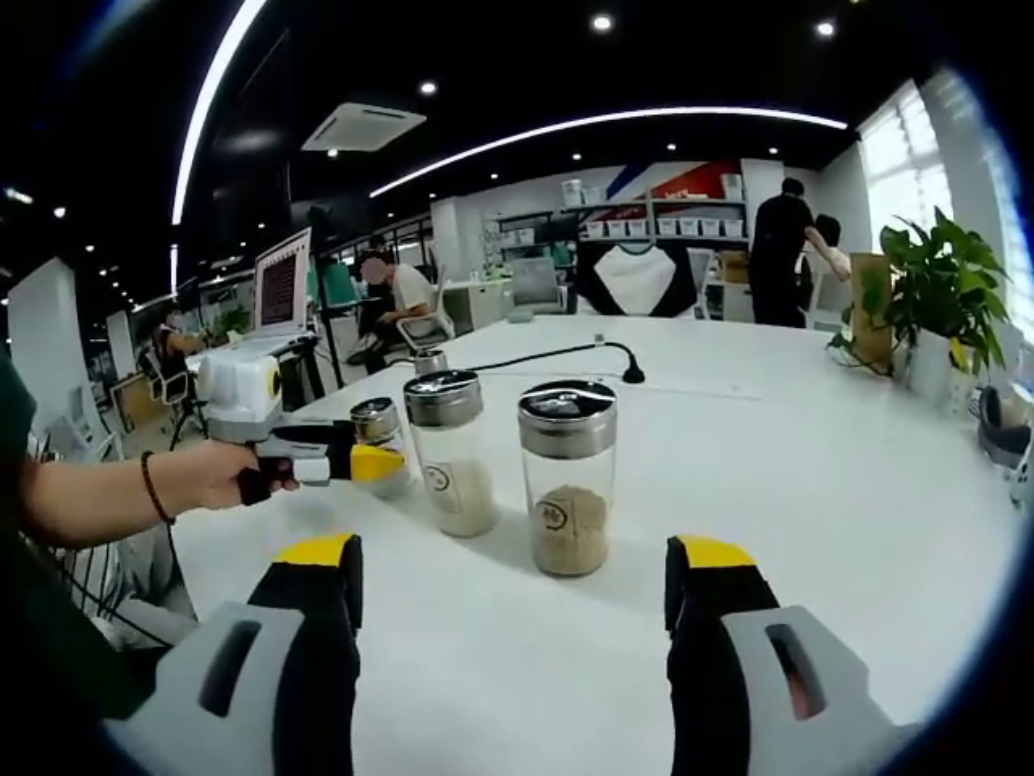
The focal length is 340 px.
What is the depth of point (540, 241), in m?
3.880
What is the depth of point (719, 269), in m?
2.275
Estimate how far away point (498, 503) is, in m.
0.283
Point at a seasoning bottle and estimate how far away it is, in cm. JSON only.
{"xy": [569, 416], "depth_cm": 16.0}
